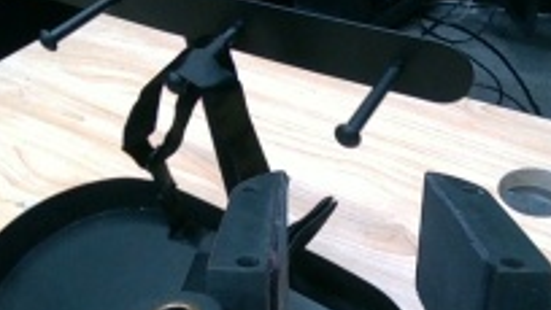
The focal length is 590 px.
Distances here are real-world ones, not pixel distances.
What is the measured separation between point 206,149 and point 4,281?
0.18 metres

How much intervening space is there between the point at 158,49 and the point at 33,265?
28.9cm

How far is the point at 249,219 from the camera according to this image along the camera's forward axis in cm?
8.8

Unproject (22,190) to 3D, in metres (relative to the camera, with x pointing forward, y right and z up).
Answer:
(0.470, -0.197, -0.028)

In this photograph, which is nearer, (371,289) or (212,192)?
(371,289)

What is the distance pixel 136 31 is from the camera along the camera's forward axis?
2.162ft

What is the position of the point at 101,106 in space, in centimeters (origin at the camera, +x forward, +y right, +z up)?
(55.0, -15.8, 4.3)

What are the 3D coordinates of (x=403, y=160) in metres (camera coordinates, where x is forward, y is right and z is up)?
(0.436, 0.096, -0.004)

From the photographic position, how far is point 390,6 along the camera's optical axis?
172.6 centimetres

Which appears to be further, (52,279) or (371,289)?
(52,279)

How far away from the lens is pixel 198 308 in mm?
70

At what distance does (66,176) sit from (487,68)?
1.40 m

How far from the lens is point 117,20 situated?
2.248 feet

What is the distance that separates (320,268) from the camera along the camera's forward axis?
335 millimetres

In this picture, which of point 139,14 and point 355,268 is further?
point 355,268

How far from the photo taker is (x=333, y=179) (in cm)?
42.9

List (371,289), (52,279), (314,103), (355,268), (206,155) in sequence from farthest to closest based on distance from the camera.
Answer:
(314,103)
(206,155)
(52,279)
(355,268)
(371,289)

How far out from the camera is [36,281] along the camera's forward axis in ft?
1.27

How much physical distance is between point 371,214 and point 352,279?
86 mm

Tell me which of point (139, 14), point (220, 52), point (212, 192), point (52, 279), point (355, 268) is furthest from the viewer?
point (212, 192)

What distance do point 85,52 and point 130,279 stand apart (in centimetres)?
33.4

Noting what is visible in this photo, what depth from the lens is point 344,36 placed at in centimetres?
20.6

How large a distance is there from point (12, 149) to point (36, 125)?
0.04 metres
